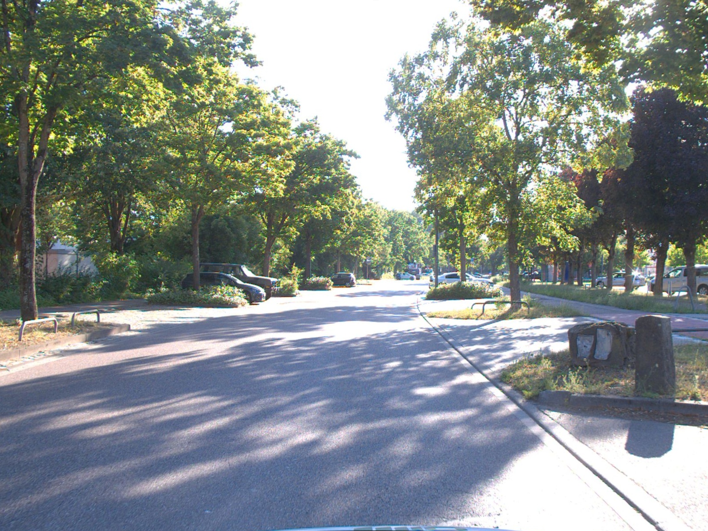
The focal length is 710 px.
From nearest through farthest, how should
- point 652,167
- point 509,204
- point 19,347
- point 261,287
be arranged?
point 19,347 < point 509,204 < point 652,167 < point 261,287

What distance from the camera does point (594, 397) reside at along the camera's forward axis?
7868mm

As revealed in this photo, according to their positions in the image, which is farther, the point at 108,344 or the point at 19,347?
the point at 108,344

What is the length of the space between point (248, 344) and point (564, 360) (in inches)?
246

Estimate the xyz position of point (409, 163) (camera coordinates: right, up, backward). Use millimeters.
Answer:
(3246, 5615, -41313)

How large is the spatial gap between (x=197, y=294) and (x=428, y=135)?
47.2 feet

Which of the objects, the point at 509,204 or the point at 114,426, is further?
the point at 509,204

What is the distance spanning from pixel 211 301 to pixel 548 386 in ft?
81.8

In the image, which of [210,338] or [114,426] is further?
[210,338]

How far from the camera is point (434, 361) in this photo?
465 inches

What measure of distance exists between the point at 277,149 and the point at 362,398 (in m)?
22.4

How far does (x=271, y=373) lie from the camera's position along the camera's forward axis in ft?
34.2

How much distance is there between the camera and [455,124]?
24.1 meters

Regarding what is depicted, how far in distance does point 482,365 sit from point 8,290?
20.5m

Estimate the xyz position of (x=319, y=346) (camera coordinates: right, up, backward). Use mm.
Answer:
(-674, -1496, -13883)

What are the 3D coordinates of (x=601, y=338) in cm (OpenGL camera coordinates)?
(349, -98, -998)

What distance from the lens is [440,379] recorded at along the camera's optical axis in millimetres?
9890

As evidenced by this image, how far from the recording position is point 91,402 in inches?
325

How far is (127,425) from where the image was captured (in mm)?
6869

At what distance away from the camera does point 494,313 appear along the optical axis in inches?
896

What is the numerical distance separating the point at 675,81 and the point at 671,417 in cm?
536

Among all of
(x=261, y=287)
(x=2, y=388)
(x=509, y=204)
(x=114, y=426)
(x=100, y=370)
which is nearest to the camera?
(x=114, y=426)

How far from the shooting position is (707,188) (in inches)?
1172
